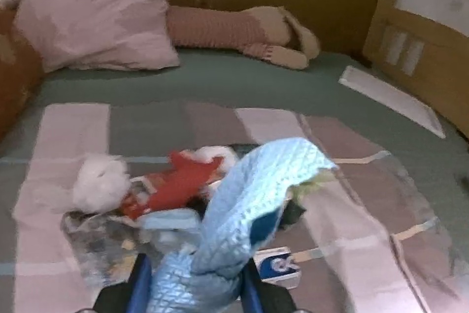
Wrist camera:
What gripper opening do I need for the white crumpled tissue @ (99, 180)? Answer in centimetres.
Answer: About 6.9 centimetres.
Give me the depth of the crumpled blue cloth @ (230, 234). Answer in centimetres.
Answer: About 10.2 centimetres.
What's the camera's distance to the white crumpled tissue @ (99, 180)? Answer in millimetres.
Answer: About 339 millimetres.
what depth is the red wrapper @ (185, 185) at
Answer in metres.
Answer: About 0.334 metres.
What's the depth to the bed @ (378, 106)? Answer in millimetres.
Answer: About 921 millimetres.
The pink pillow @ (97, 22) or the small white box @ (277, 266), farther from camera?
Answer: The pink pillow.
